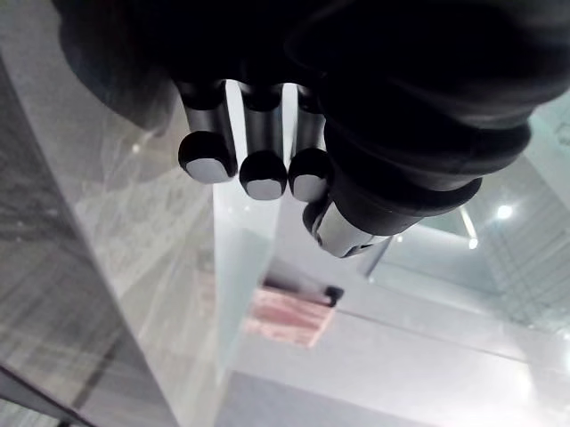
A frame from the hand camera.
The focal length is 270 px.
Q: From the camera, how far is pixel (x=435, y=354) in inches?
A: 43.1
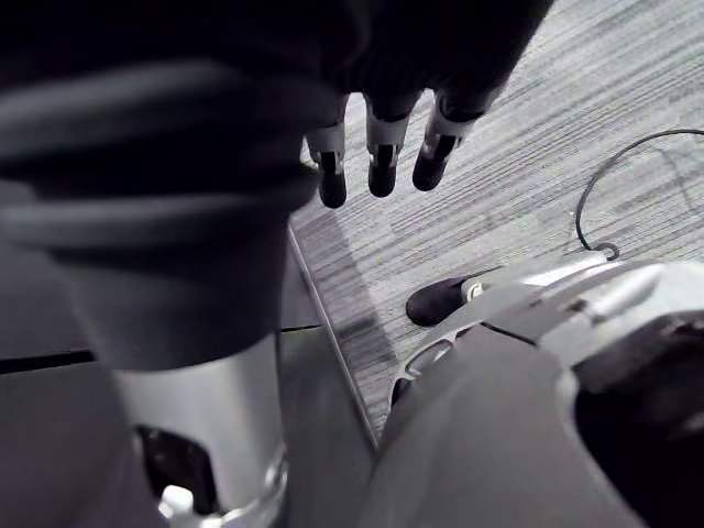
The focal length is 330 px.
Q: From the camera, how far is pixel (x=333, y=154) in inches?
A: 6.0
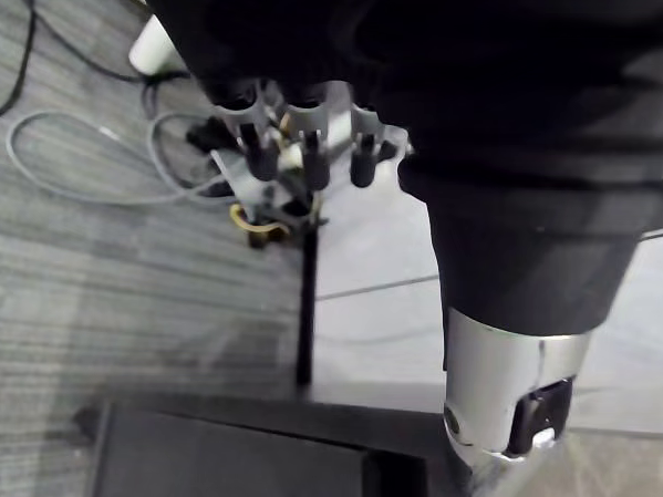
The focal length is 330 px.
Q: From the camera, how far is pixel (x=45, y=416) in inches?
A: 18.5
